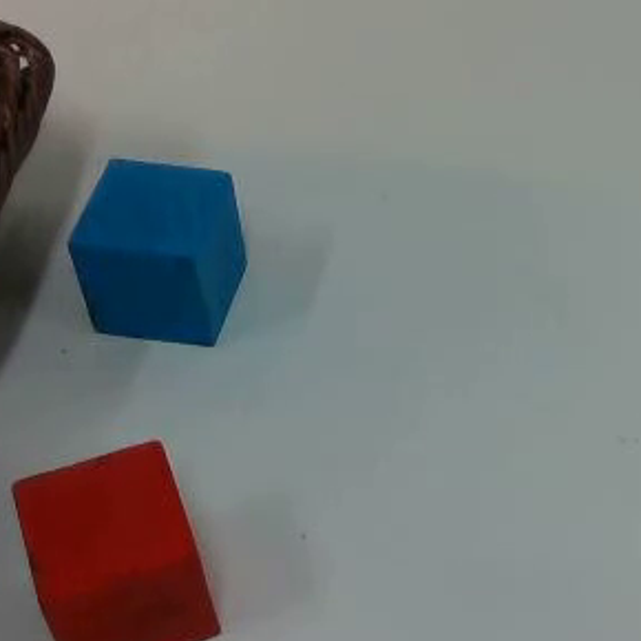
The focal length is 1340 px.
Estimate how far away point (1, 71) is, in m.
0.536
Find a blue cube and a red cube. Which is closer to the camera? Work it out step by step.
Blue cube: at (158, 250), depth ≈ 48.9 cm
Red cube: at (113, 560), depth ≈ 40.1 cm
Comparison: 40.1 < 48.9
Answer: red cube
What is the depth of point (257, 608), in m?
0.445
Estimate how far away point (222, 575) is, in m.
0.454
